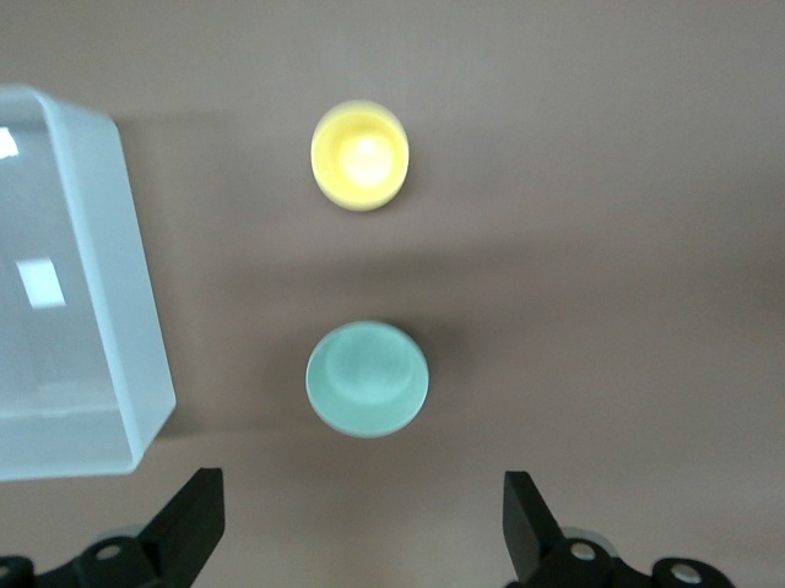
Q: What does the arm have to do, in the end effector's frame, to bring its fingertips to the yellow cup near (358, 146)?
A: Left 2.5 cm, then up 17.9 cm, then forward 29.2 cm
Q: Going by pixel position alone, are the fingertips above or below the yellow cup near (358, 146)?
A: Below
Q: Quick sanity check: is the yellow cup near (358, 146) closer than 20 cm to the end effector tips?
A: No
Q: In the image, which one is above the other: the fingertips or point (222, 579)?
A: The fingertips
